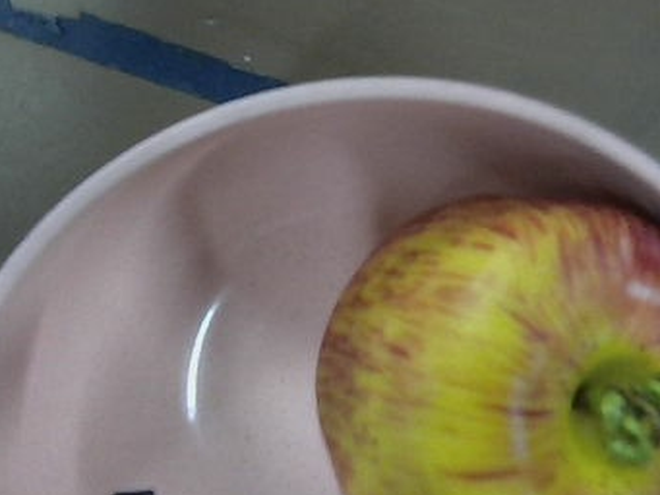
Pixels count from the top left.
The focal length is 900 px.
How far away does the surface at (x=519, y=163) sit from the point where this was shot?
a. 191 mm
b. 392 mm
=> a.
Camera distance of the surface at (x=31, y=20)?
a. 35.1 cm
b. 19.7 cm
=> b.
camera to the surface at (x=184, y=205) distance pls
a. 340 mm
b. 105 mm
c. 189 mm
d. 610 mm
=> c.
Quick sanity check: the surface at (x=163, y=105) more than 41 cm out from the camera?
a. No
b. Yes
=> a.
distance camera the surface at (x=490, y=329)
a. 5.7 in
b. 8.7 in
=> a.
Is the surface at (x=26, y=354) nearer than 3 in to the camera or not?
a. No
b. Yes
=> a.
